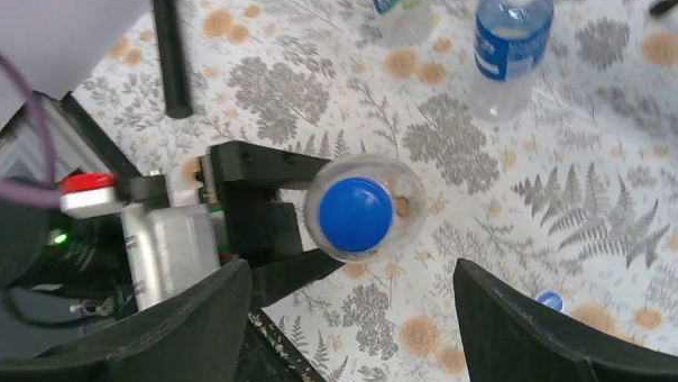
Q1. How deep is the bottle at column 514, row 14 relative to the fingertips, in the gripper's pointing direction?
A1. about 25.9 centimeters

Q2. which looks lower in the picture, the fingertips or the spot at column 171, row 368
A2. the spot at column 171, row 368

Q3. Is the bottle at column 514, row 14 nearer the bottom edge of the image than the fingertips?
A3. no

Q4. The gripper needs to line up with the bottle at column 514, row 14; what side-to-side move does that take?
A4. 12.4 centimeters right

